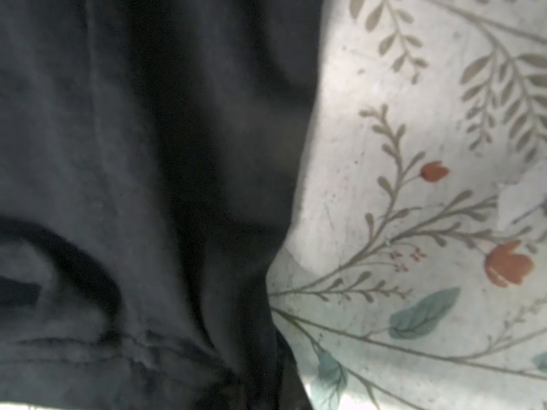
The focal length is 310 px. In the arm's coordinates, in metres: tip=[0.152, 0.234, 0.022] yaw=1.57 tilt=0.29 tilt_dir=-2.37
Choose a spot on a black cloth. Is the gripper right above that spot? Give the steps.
Black cloth: at (75, 86)
Spot straight below the gripper: (261, 382)
Gap right in the picture ~ -0.036 m
Gap up in the picture ~ 0.079 m
Picture right, in the arm's axes = (cos(yaw), sin(yaw)) = (cos(1.57), sin(1.57)) = (0.001, 1.000)
Picture up, in the arm's axes = (-sin(yaw), cos(yaw)) = (-1.000, 0.001)
Move = gap right * picture right + gap up * picture up = -0.036 * (0.001, 1.000) + 0.079 * (-1.000, 0.001) = (-0.079, -0.036) m
Target = tip + move = (0.152, 0.234) + (-0.079, -0.036) = (0.073, 0.198) m
Length of the move = sqrt((-0.079)**2 + (-0.036)**2) = 0.087 m
Lined up (within 0.02 m)? 0.087 >= 0.02, so no
